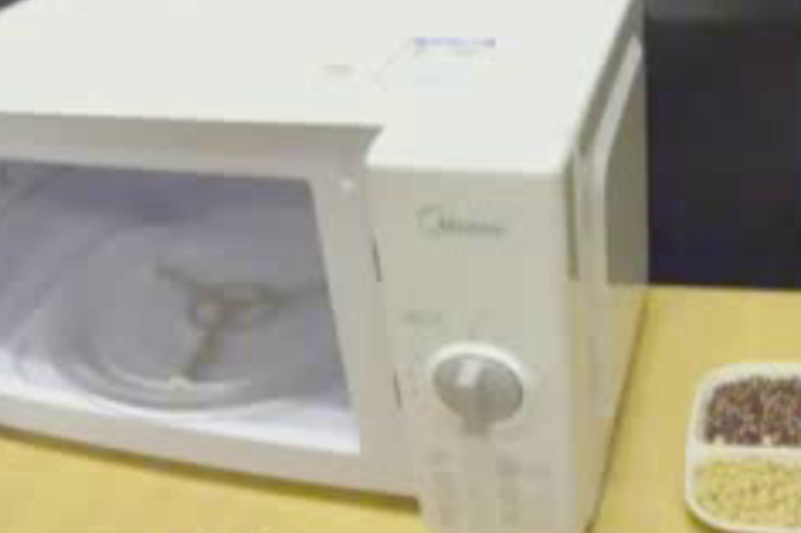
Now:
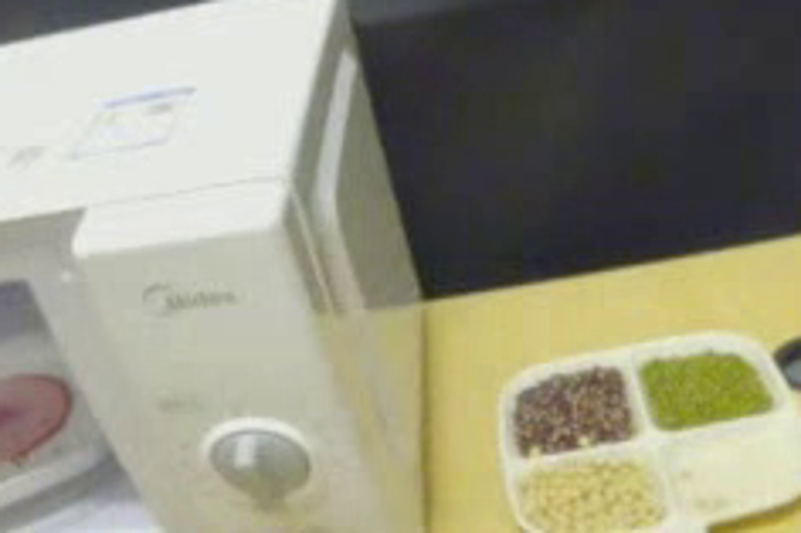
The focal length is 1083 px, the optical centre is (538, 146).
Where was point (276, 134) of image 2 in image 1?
[569, 95]
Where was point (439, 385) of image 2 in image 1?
[645, 363]
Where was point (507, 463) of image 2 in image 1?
[690, 446]
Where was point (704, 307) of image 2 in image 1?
out of view
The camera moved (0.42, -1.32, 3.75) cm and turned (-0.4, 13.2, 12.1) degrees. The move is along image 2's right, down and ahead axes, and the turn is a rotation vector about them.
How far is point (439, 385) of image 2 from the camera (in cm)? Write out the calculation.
Same point in image 1: (645, 363)
Lens distortion: too large to triangulate
Depth by eye ≈ 65.4 cm
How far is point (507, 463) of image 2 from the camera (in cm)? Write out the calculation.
Same point in image 1: (690, 446)
Lens distortion: too large to triangulate
Depth by eye ≈ 55.3 cm
